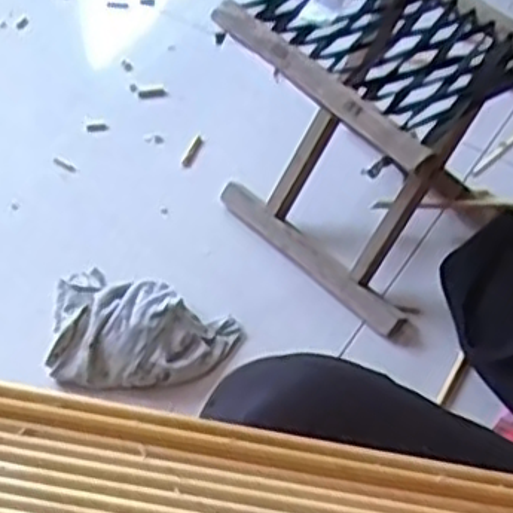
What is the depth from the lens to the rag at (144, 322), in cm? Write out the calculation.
Edges: (54, 306), (243, 338)
True span across the line of sight ≈ 20.0 cm
Span in pixels = √((243 − 54)² + (338 − 306)²) = 192 px
Focal length ≈ 860 px
Depth = focal length × true span / span in pixels = 860 × 20.0 / 192 = 89.6 cm
